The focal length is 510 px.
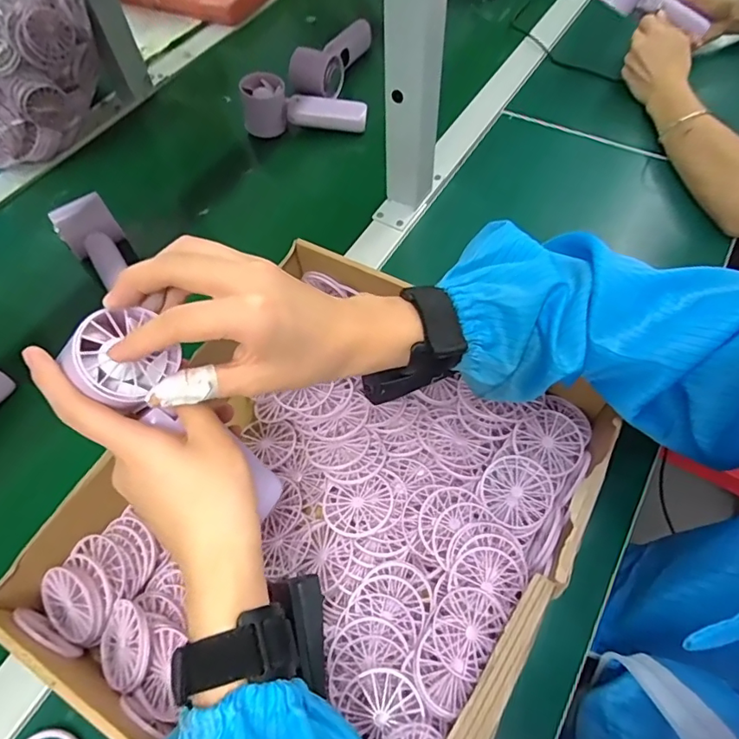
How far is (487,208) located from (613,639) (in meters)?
0.462

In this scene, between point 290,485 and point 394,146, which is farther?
point 394,146

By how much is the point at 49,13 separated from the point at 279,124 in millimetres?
258

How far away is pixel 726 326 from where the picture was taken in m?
0.285

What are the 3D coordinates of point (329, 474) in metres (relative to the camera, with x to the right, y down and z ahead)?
(-0.030, 0.079, 0.382)

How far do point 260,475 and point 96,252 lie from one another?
33.8 centimetres

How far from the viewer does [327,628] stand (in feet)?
1.088

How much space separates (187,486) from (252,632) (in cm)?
7.8

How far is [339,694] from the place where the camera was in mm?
305

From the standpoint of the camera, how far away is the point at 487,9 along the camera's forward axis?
2.772 feet

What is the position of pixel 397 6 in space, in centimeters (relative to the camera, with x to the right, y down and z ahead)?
(2.3, -29.1, 40.9)

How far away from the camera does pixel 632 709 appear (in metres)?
0.276

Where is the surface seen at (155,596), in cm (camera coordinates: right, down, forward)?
(-14.6, 15.5, 34.8)

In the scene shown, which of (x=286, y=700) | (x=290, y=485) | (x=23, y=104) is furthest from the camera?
(x=23, y=104)

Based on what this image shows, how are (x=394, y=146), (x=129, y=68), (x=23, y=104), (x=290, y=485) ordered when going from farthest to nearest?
(x=129, y=68) → (x=23, y=104) → (x=394, y=146) → (x=290, y=485)

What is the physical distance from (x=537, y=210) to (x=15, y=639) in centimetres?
63.8

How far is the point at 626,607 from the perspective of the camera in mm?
345

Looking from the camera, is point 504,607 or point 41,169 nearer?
point 504,607

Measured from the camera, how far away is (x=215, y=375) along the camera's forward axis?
0.901 feet

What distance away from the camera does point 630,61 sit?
634 mm

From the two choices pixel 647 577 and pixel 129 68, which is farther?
pixel 129 68

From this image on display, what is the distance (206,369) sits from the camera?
0.275 metres
